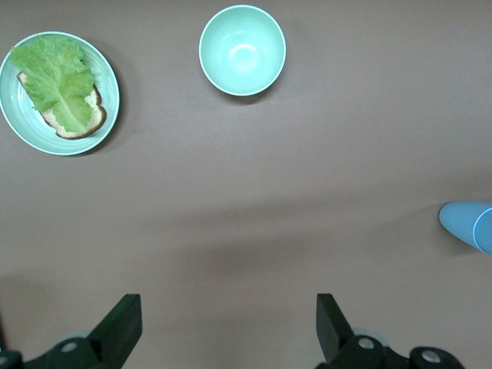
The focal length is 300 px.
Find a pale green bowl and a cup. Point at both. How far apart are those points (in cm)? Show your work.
Pale green bowl: at (241, 50), depth ≈ 50.1 cm
Cup: at (467, 219), depth ≈ 47.9 cm
Offset in the image plane ≈ 46.3 cm
Depth offset = 50.1 - 47.9 = 2.2 cm
Straight-line distance = √(offset in the image plane² + depth offset²) = √(46.3² + 2.2²) = 46.4 cm
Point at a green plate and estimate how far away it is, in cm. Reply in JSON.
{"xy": [26, 122], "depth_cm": 51.3}
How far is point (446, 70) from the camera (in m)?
0.52
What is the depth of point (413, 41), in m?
0.51
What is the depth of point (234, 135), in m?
0.53
